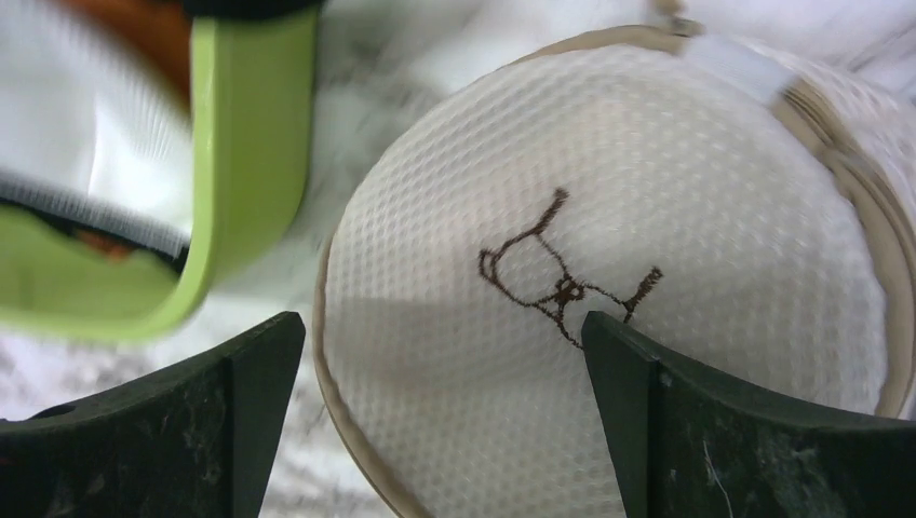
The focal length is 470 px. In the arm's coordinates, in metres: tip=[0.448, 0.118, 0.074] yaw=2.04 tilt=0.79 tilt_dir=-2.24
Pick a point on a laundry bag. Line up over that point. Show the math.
Laundry bag: at (657, 180)
Where the gripper would land: (443, 317)
Gap right in the picture ~ 0.061 m
Gap up in the picture ~ 0.043 m
Picture right, in the arm's axes = (cos(yaw), sin(yaw)) = (cos(2.04), sin(2.04)) = (-0.452, 0.892)
Picture up, in the arm's axes = (-sin(yaw), cos(yaw)) = (-0.892, -0.452)
Move = gap right * picture right + gap up * picture up = 0.061 * (-0.452, 0.892) + 0.043 * (-0.892, -0.452) = (-0.066, 0.035) m
New position = tip + move = (0.448, 0.118) + (-0.066, 0.035) = (0.382, 0.153) m
Length of the move = sqrt((-0.066)**2 + 0.035**2) = 0.075 m
Lined up before the move (within 0.02 m)? 0.075 >= 0.02, so no
